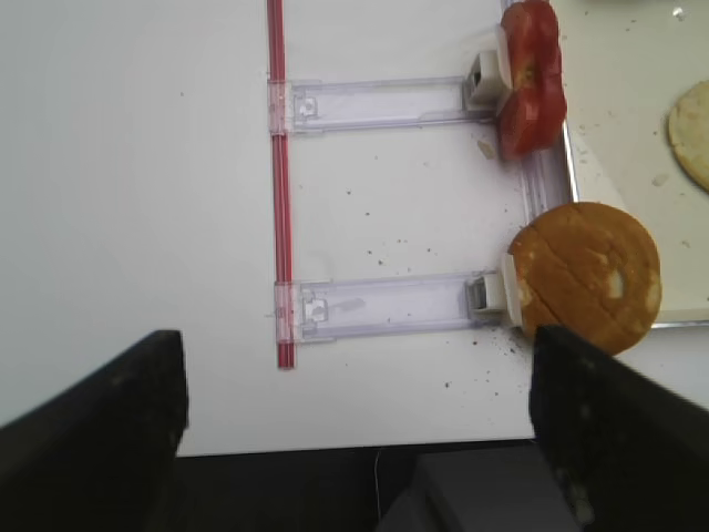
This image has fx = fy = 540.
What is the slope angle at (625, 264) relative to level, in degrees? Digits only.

31

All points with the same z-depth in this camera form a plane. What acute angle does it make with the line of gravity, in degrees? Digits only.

81

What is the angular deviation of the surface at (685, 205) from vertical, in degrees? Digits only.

90

